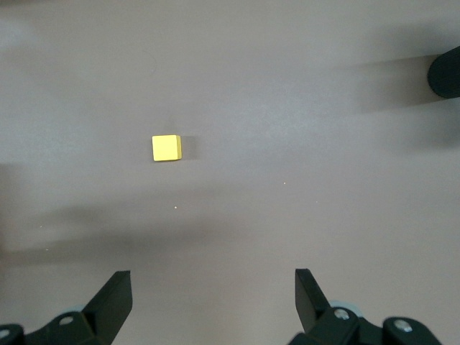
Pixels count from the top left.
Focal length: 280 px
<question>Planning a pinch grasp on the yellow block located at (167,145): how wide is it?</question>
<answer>About 5.5 centimeters.</answer>
